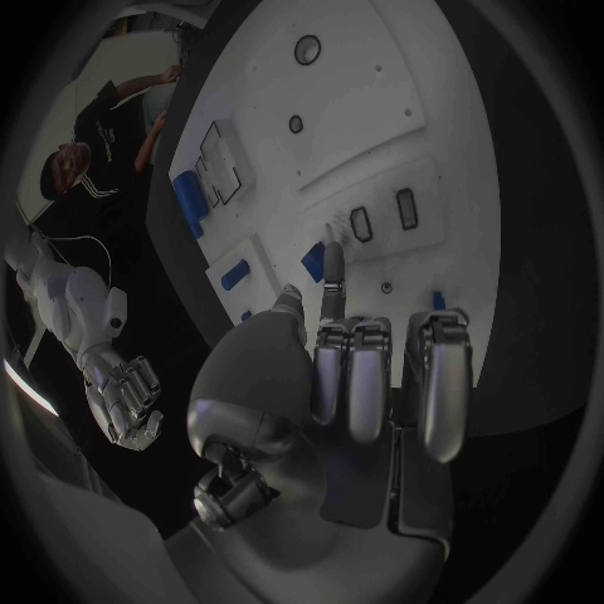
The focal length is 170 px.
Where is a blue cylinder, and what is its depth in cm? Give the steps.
Pixel: (239, 269)
Opposite edges: (222, 286), (247, 263)
Apparent size = √((247 − 222)² + (286 − 263)²) = 34 px
True size ≈ 3.8 cm
Depth = focal length × true size / apparent size = 170 × 3.8 / 34 = 19.0 cm
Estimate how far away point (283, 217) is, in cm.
16.4
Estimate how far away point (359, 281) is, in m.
0.159
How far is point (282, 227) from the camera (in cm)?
17.0
